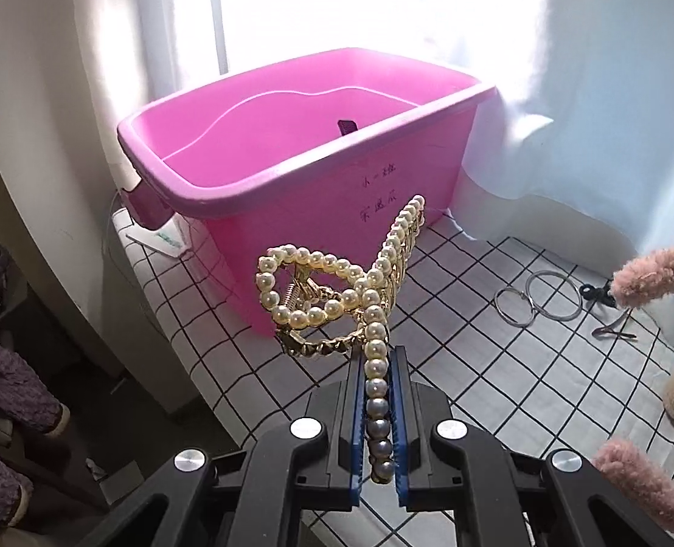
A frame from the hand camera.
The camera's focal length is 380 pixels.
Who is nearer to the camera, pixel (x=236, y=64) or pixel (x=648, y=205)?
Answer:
pixel (x=648, y=205)
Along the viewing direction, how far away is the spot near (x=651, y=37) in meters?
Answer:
0.202
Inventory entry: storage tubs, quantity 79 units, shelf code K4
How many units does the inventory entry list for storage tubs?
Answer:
79 units
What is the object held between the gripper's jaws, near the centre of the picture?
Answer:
It is a gold hair claw clip decorated with pearl-like beads.
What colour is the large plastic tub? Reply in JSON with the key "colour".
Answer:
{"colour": "pink"}
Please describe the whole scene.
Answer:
A black gripper holds a beaded hair clip above a surface covered with a white cloth with a black grid pattern. A big pink tub with handwriting on its side stands behind it, and metal rings and fuzzy pink items lie to the right. Bright light comes in from the back.
